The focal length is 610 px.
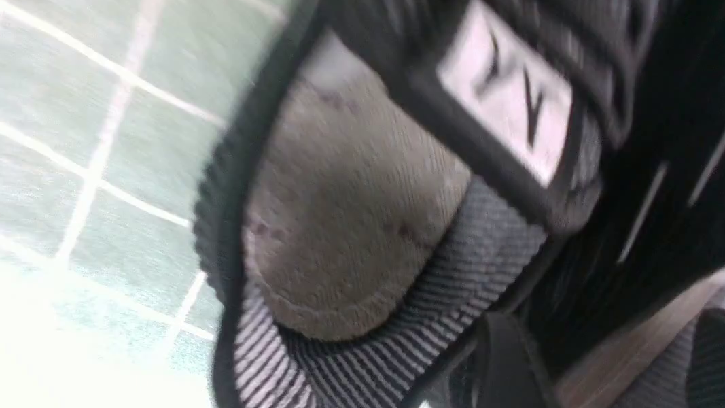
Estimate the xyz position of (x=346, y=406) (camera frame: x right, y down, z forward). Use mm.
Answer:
(-4, 54, 162)

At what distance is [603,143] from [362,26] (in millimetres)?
56

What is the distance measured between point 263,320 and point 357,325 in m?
0.053

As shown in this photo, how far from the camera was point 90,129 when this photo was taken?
21.3 centimetres

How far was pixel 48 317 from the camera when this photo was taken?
9.32 inches

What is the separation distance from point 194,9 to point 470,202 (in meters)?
0.108

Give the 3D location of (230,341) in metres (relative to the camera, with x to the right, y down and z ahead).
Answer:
(-0.030, 0.031, 0.138)

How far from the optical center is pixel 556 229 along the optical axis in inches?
4.05

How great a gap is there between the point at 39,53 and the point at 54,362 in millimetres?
119

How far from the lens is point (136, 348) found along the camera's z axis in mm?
242

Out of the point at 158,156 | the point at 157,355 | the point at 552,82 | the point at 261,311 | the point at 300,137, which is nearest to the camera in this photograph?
the point at 552,82

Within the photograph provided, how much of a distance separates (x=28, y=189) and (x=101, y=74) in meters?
0.051

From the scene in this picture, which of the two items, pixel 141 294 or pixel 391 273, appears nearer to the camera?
pixel 391 273

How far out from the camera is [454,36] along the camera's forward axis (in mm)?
98

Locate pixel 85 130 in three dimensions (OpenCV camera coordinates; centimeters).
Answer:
(-9.5, -2.5, 21.3)

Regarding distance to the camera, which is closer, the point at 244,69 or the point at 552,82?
the point at 552,82

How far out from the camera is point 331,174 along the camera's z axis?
0.190 metres

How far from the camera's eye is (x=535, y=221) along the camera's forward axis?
0.102 meters

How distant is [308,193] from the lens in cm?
19.0

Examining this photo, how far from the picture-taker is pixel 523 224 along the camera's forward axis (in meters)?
0.159

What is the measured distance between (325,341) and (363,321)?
14 mm

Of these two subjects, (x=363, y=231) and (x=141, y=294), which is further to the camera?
(x=141, y=294)

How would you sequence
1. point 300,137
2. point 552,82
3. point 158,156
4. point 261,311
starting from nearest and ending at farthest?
1. point 552,82
2. point 261,311
3. point 300,137
4. point 158,156
